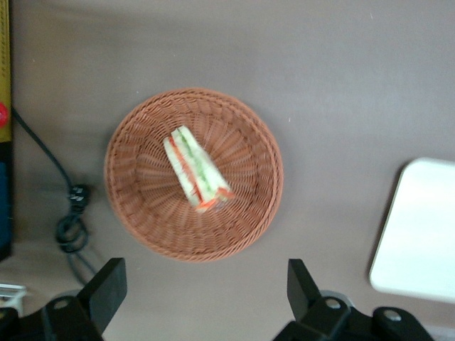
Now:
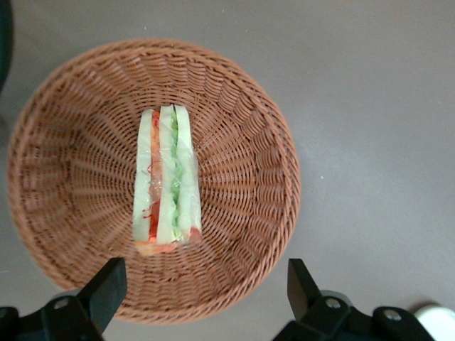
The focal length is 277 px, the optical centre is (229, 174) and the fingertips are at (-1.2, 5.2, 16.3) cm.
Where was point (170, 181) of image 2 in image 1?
[196, 171]
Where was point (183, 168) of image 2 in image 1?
[200, 160]
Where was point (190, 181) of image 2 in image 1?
[207, 165]
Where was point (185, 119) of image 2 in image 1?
[187, 133]
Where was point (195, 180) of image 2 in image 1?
[210, 163]
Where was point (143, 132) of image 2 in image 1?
[169, 152]
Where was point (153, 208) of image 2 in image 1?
[195, 188]
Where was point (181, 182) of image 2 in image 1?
[202, 168]
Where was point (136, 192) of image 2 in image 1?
[182, 184]
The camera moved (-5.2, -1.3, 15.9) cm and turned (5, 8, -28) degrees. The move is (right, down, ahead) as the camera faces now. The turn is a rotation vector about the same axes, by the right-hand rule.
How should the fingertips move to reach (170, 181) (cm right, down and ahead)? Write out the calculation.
Same point in image 1: (196, 171)
Lens distortion: small
Without the rotation = (196, 171) rotated by (-5, -8, 28) degrees = (157, 170)
Disparity in x = 157 - 170 = -13 px
Pixels from centre = 157 - 229 = -72 px
Depth = (focal length × move right - pixels from centre × move ahead) / disparity = (277 × (-5.2) - (-72) × 15.9) / (-13) = (-1440.4 - (-1144.8)) / (-13) = -295.6 / (-13) = 22.7 cm
Right of the camera = (x - centre x) × depth / focal length = (170 - 229) × 22.7 / 277 = -4.8 cm
Down from the camera = (y - centre y) × depth / focal length = (181 - 174) × 22.7 / 277 = 0.6 cm
Offset = (right, down, depth) - fingertips = (-4.8, 0.6, 22.7) - (-1.2, 5.2, 16.3) = (-3.6, -4.6, 6.4) cm
Between the fingers? no
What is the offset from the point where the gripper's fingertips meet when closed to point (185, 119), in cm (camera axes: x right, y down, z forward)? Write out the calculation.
Same point in image 1: (187, 133)
Lens distortion: small
Without the rotation = (187, 133) rotated by (-5, -8, 28) degrees = (168, 131)
Disparity in x = 168 - 185 = -17 px
Pixels from centre = 168 - 229 = -61 px
Depth = (focal length × move right - pixels from centre × move ahead) / disparity = (277 × (-5.2) - (-61) × 15.9) / (-17) = (-1440.4 - (-969.9)) / (-17) = -470.5 / (-17) = 27.7 cm
Right of the camera = (x - centre x) × depth / focal length = (185 - 229) × 27.7 / 277 = -4.4 cm
Down from the camera = (y - centre y) × depth / focal length = (119 - 174) × 27.7 / 277 = -5.5 cm
Offset = (right, down, depth) - fingertips = (-4.4, -5.5, 27.7) - (-1.2, 5.2, 16.3) = (-3.2, -10.7, 11.4) cm
Between the fingers? no
